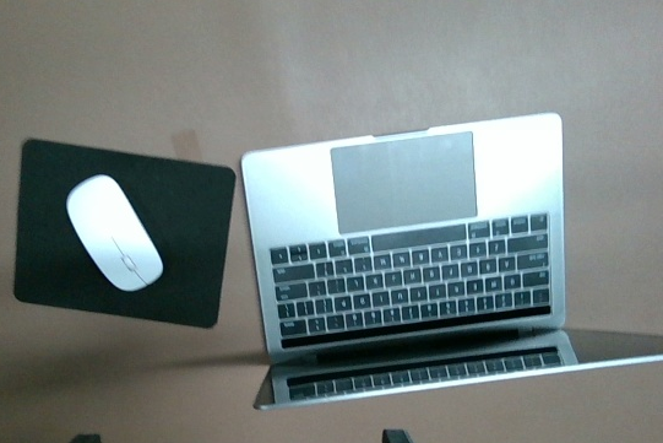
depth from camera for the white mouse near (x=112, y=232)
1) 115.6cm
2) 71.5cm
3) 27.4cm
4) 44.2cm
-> 4)
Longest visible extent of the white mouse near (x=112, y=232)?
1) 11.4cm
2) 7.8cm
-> 1)
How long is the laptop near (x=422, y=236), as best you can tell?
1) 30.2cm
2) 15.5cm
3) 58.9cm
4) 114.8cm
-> 1)
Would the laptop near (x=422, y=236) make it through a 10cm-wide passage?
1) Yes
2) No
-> 2)
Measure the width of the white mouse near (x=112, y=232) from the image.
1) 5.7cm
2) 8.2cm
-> 1)
